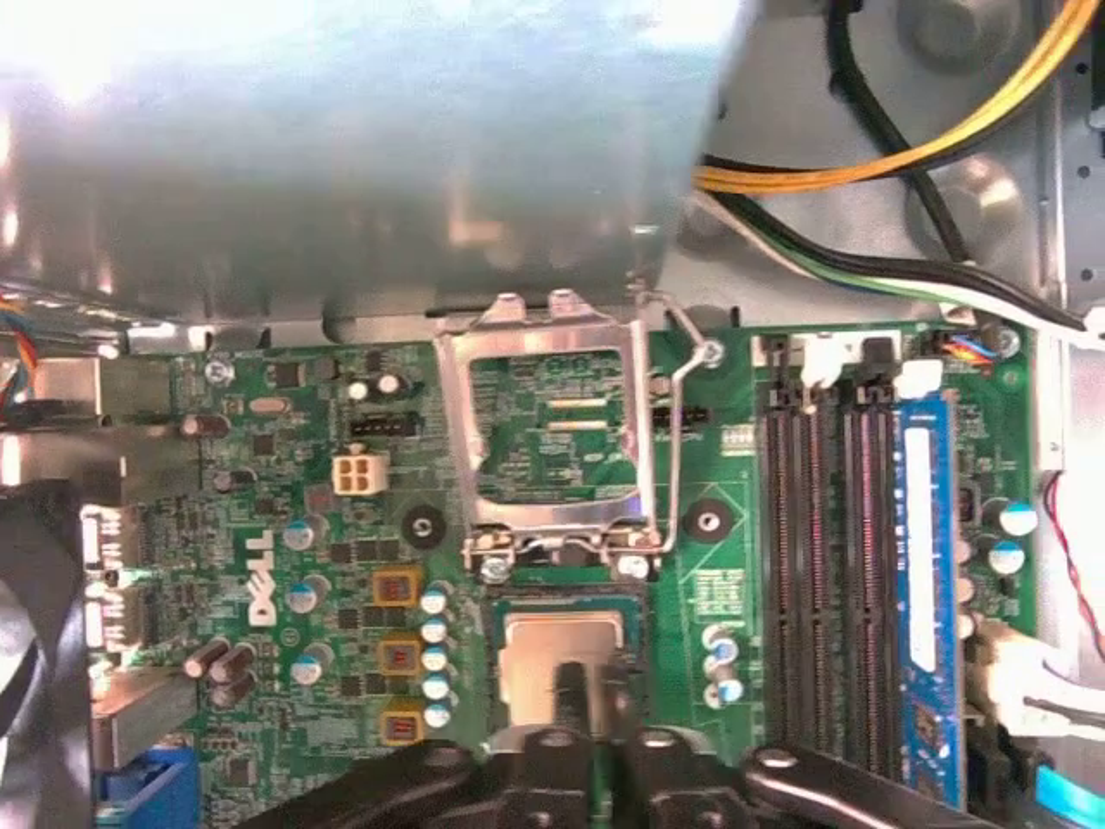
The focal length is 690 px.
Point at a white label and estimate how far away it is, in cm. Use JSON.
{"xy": [919, 441], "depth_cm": 15.1}
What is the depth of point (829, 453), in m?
0.171
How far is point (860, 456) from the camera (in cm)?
16.7
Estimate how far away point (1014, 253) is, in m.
0.179
